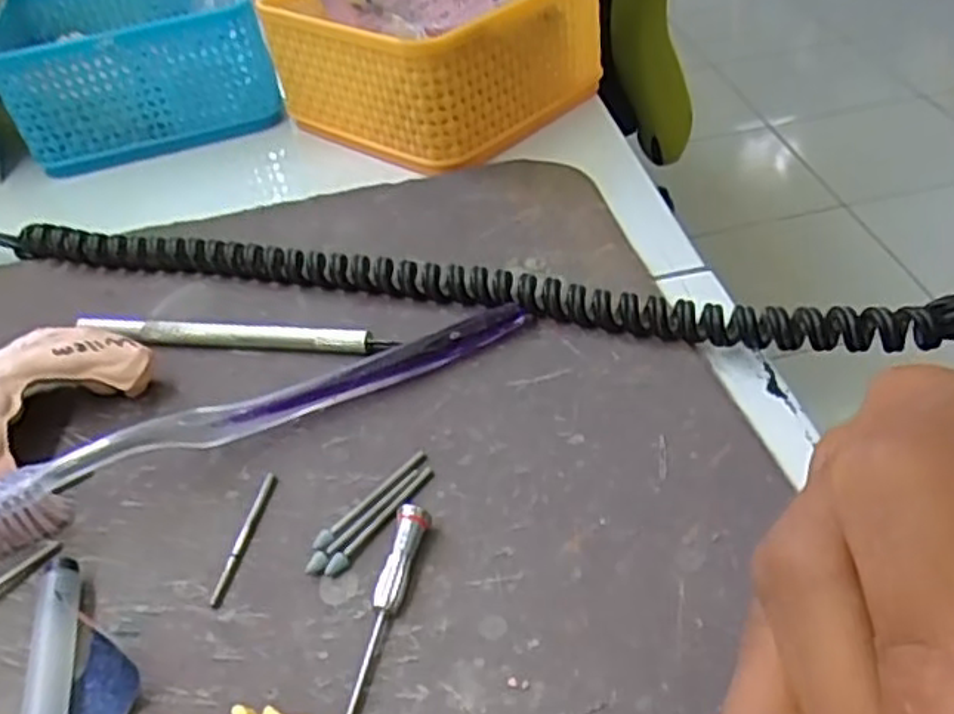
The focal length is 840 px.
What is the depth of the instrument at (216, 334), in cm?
30.1
